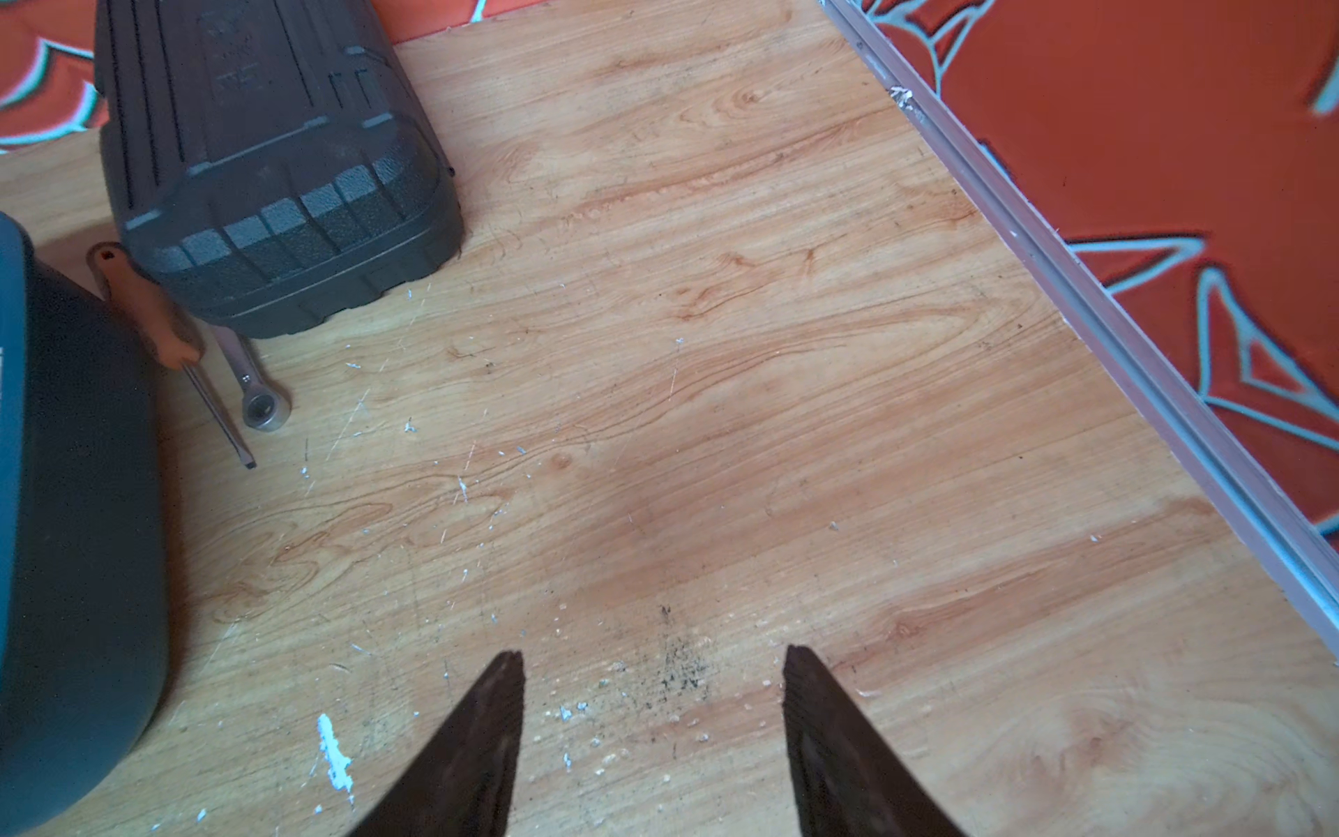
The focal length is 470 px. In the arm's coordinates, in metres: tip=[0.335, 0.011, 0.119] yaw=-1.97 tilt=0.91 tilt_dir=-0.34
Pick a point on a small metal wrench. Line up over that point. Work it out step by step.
Small metal wrench: pixel (267, 408)
Where the gripper would land: (677, 663)
Gap right in the image ≈ -0.208 m
Gap up in the image ≈ 0.105 m
Image right, in the arm's axes = (cos(yaw), sin(yaw)) = (cos(-1.97), sin(-1.97)) = (-0.389, -0.921)
Image up, in the arm's axes = (-sin(yaw), cos(yaw)) = (0.921, -0.389)
Move = gap right × image right + gap up × image up = -0.208 × (-0.389, -0.921) + 0.105 × (0.921, -0.389) = (0.178, 0.151) m
New position = tip + move = (0.335, 0.011) + (0.178, 0.151) = (0.513, 0.162) m
Distance to move = √(0.178² + 0.151²) = 0.233 m
Lined up already (within 0.02 m)? 0.233 ≥ 0.02, so no
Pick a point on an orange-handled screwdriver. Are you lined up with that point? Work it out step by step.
Orange-handled screwdriver: pixel (137, 298)
Where the gripper would land: (677, 663)
Gap right in the image ≈ -0.287 m
Gap up in the image ≈ 0.159 m
Image right, in the arm's axes = (cos(yaw), sin(yaw)) = (cos(-1.97), sin(-1.97)) = (-0.389, -0.921)
Image up, in the arm's axes = (-sin(yaw), cos(yaw)) = (0.921, -0.389)
Move = gap right × image right + gap up × image up = -0.287 × (-0.389, -0.921) + 0.159 × (0.921, -0.389) = (0.258, 0.202) m
New position = tip + move = (0.335, 0.011) + (0.258, 0.202) = (0.593, 0.213) m
Distance to move = √(0.258² + 0.202²) = 0.328 m
Lined up (within 0.02 m)? 0.328 ≥ 0.02, so no
